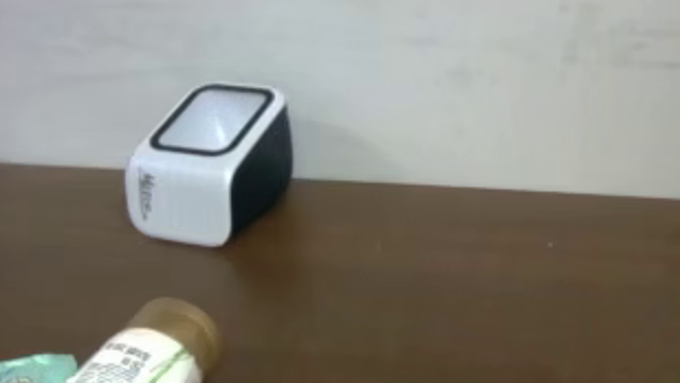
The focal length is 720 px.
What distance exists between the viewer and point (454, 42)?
58.3 centimetres

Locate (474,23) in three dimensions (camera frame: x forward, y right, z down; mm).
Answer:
(572, 108, -133)

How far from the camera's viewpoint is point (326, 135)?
648 mm

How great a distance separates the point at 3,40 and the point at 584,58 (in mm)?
502

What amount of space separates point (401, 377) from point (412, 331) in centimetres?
4.6

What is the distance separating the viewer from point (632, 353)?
38.6 centimetres

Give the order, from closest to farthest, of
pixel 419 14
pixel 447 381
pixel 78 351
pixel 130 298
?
pixel 447 381 < pixel 78 351 < pixel 130 298 < pixel 419 14

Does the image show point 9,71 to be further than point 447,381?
Yes

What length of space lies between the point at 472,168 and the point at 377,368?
0.269 metres

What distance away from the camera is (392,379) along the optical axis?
1.274 ft

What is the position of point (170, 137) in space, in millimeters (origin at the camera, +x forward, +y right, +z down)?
(579, -123, -39)

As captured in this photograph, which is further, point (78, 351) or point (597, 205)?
point (597, 205)

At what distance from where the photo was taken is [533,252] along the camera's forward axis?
50.9 cm

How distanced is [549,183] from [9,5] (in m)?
0.484

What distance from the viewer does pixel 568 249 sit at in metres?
0.508

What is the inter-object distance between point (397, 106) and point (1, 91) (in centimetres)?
36.6

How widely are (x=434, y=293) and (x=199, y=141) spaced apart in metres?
0.216

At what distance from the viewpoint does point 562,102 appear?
57.4cm

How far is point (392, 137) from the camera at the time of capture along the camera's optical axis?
631 mm

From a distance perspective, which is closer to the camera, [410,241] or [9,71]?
[410,241]

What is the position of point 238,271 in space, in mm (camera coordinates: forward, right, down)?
(518, -67, 57)

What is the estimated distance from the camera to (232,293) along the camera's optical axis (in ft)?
1.616

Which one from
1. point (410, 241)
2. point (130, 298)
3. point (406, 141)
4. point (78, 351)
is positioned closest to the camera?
point (78, 351)
